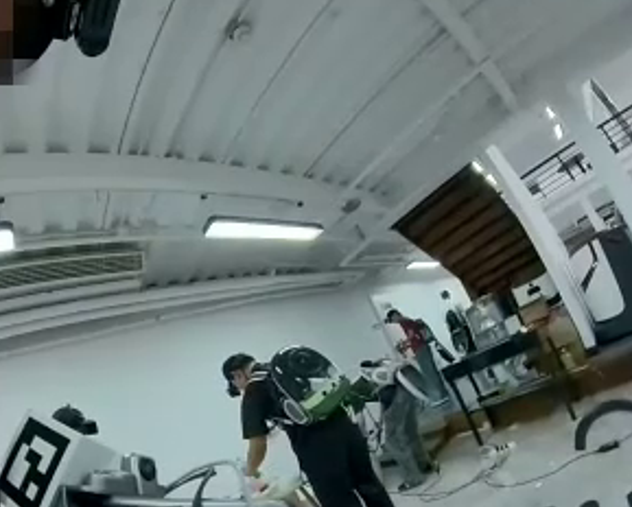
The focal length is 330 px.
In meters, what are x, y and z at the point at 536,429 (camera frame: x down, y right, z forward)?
(1.313, 1.763, 2.005)

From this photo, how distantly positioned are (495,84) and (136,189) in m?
2.516

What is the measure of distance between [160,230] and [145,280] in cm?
73.9

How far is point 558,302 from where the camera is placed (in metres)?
2.837

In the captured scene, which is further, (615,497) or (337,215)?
(337,215)

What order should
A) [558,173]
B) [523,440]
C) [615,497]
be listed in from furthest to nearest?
[558,173]
[523,440]
[615,497]

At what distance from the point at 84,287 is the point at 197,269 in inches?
43.01

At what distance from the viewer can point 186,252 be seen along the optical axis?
2865mm

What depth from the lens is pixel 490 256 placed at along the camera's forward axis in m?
4.012

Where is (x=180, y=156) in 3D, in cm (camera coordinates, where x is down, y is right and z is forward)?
(-61.8, -82.6, 205.3)

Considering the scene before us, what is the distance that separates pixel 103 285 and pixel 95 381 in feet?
2.719

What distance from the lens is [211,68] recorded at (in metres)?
1.672

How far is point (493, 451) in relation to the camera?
206.4cm

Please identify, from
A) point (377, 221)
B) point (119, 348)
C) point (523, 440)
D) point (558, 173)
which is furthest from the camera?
point (558, 173)

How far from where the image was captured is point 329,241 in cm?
384.6

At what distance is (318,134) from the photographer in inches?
94.55

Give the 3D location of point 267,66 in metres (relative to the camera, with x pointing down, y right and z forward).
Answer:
(-1.022, -0.269, 1.799)

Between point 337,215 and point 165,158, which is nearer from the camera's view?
point 165,158

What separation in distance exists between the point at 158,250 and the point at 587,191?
7514 mm

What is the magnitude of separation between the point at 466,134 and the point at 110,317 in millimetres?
3535

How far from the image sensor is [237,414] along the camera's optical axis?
9.226 ft

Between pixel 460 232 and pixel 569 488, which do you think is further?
pixel 460 232

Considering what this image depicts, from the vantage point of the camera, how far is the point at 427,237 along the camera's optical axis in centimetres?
404.2
